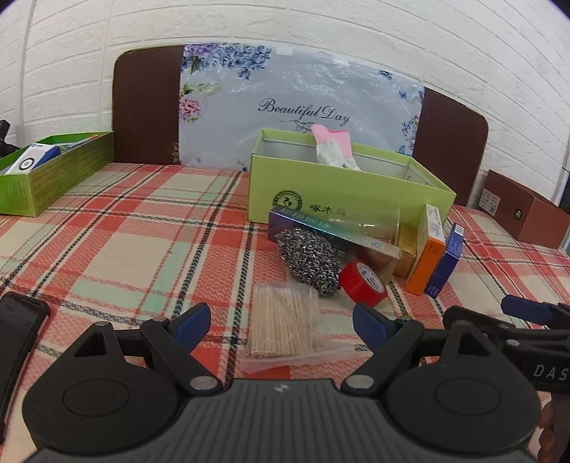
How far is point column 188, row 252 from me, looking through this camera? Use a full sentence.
From the viewpoint of this photo, point column 188, row 252 is 10.4 in away.

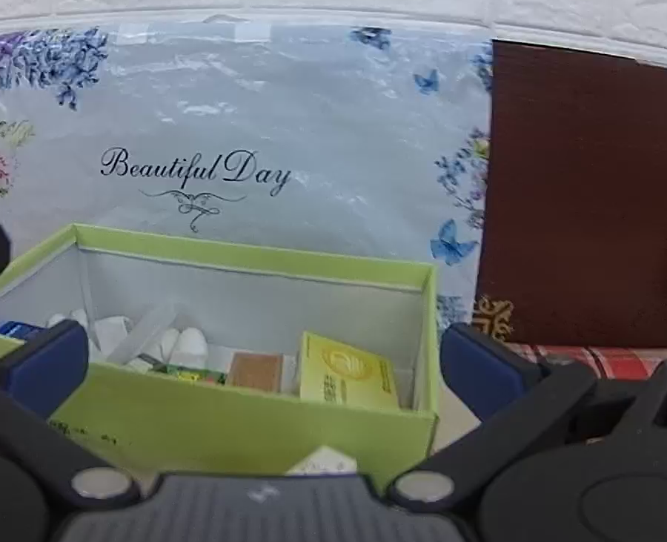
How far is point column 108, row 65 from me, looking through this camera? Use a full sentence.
From the viewpoint of this photo, point column 108, row 65 is 16.4 in away.

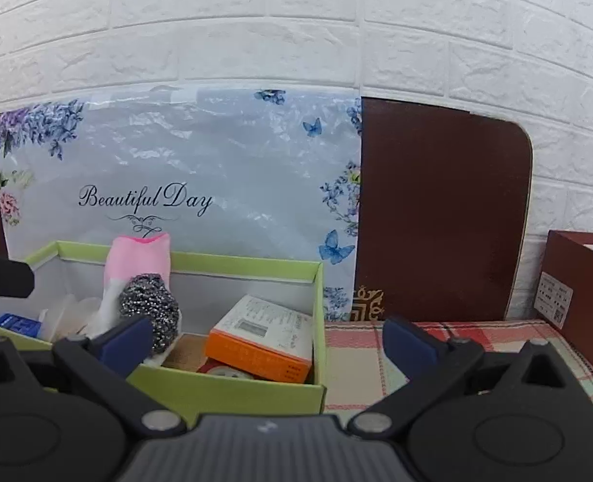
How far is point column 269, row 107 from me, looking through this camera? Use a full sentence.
From the viewpoint of this photo, point column 269, row 107 is 13.7 in away.

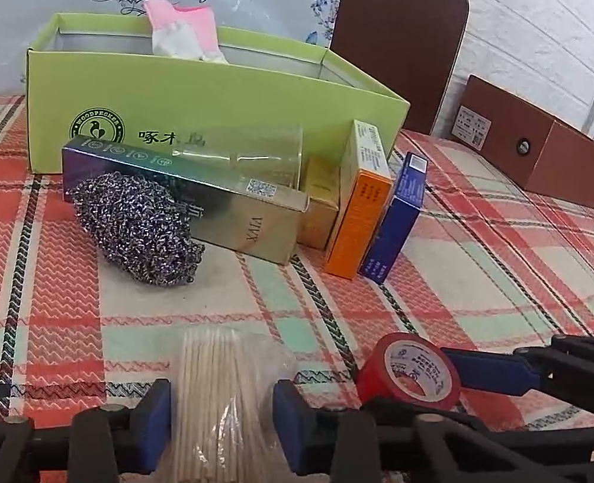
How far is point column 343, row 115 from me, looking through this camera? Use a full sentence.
From the viewpoint of this photo, point column 343, row 115 is 12.5 in away.

